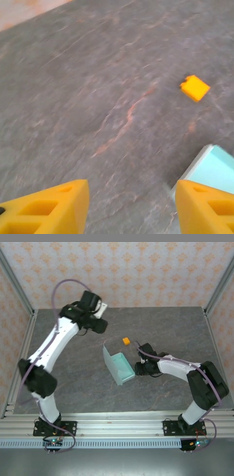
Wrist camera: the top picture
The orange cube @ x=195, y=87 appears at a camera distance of thirty-three centimetres.
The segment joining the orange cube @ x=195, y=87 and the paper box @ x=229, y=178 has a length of seventeen centimetres.
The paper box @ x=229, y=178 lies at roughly thirty-one centimetres from the camera.
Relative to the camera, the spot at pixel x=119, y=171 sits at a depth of thirty-three centimetres.
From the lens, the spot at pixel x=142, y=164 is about thirty-three centimetres away.
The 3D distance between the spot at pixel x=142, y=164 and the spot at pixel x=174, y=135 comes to eight centimetres.
